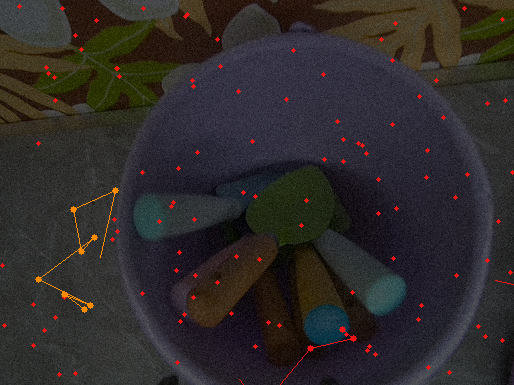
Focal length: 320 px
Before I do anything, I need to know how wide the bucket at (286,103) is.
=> 20.4 cm
